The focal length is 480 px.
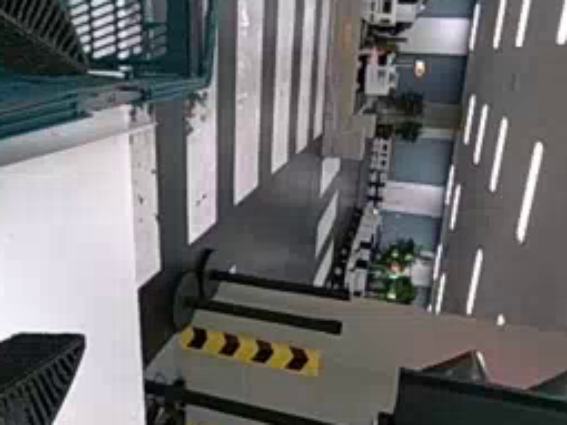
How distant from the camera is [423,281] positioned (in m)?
14.547

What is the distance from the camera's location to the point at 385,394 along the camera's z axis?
8.045 ft

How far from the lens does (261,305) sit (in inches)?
123.77

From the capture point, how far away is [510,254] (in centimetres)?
663.8

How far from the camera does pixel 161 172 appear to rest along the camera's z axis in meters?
2.259

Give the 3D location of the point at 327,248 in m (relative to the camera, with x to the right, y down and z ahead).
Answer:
(0.755, 0.611, 8.392)

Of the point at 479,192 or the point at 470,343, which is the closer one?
the point at 470,343

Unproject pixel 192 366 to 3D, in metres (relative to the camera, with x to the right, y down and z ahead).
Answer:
(-0.519, 0.869, 2.721)

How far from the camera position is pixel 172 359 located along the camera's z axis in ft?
8.702

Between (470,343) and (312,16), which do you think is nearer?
(470,343)

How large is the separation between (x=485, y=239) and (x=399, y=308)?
18.864 ft

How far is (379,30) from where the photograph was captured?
9.514 meters

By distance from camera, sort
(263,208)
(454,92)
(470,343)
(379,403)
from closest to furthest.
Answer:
(379,403) < (470,343) < (263,208) < (454,92)

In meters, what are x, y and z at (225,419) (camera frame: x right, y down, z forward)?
(-0.330, 1.172, 2.730)

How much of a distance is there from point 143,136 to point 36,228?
1.667m

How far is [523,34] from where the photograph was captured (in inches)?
292.39

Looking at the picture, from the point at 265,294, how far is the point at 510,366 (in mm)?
1478

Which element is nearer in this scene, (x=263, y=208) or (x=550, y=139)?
(x=263, y=208)

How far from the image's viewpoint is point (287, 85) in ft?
14.227

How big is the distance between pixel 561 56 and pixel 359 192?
745.3 cm

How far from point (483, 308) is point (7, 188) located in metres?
8.057

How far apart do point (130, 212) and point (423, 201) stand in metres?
14.300

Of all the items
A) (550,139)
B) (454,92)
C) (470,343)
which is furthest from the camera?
(454,92)
